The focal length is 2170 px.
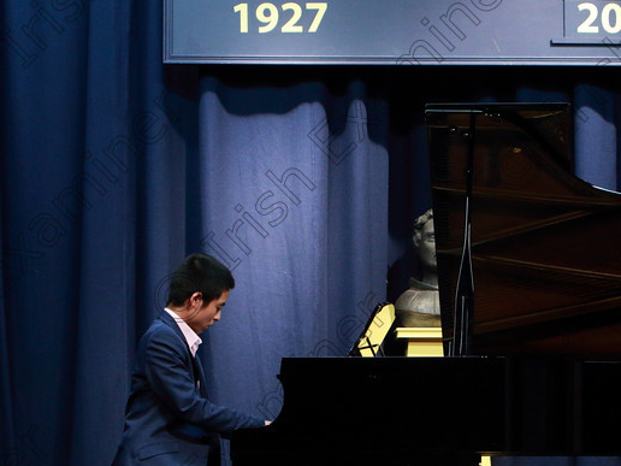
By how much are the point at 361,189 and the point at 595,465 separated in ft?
4.75

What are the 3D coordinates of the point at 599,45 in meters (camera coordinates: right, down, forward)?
(1.18, -0.76, 8.82)

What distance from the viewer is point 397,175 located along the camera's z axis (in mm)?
9431

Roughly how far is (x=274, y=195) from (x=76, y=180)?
2.67 ft

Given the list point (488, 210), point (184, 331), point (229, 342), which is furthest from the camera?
point (229, 342)

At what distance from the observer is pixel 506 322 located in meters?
5.58

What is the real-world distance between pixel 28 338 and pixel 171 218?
78 centimetres

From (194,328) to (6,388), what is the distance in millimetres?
2111

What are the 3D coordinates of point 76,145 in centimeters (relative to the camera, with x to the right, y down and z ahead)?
(-96, -36, 894)

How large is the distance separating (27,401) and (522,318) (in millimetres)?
3580

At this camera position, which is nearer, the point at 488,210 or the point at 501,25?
the point at 488,210

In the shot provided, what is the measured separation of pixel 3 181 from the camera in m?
8.88

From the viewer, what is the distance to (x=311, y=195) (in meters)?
8.85

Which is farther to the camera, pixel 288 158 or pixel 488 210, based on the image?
pixel 288 158

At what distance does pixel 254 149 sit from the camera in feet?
29.3

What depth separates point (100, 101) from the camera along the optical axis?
8.78m

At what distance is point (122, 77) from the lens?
8.85m

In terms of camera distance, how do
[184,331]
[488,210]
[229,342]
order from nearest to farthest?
[488,210] < [184,331] < [229,342]

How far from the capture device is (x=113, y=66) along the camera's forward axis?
882 cm

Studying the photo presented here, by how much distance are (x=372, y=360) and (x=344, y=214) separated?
3.78 meters

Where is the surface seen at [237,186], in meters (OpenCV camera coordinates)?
(-0.30, -0.19, 8.88)

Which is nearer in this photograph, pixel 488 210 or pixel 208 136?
pixel 488 210

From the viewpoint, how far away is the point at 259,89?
904 cm
